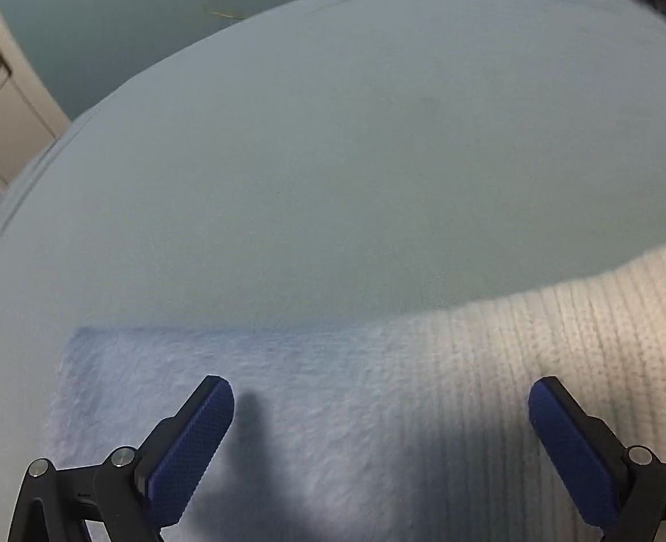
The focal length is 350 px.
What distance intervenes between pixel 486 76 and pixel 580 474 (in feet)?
0.90

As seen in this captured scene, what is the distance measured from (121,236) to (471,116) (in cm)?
27.8

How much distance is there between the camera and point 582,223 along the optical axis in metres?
0.15

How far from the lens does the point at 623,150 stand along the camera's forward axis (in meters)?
0.17

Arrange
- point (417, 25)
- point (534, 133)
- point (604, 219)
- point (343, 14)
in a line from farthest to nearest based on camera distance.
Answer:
point (343, 14) → point (417, 25) → point (534, 133) → point (604, 219)

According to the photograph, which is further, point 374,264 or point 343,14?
point 343,14

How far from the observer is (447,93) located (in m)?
0.23

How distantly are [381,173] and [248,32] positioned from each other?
42.6cm

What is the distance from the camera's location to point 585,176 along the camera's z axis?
0.543 feet

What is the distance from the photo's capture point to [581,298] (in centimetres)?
12.9

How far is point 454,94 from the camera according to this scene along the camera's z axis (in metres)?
0.23

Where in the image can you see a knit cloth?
[434, 394]

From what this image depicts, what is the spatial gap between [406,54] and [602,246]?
0.24 meters

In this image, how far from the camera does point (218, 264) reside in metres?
0.21

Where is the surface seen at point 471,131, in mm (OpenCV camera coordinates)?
(87, -90, 203)

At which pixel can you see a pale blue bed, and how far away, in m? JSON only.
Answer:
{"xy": [377, 151], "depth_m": 0.214}

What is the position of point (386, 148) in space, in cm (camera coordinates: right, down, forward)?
(3.2, -7.8, 21.4)

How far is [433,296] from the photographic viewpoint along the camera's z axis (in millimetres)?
159

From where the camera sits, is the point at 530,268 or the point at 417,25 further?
the point at 417,25
